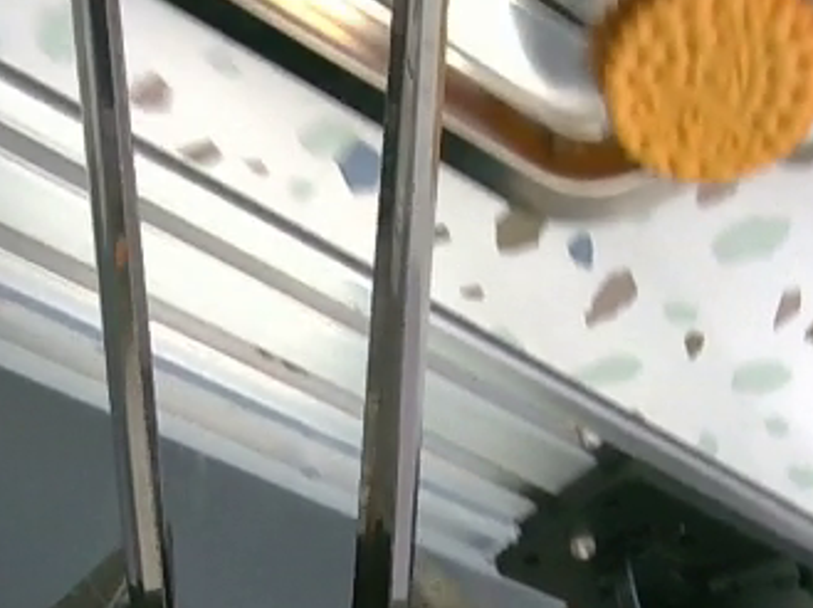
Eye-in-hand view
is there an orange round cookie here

yes

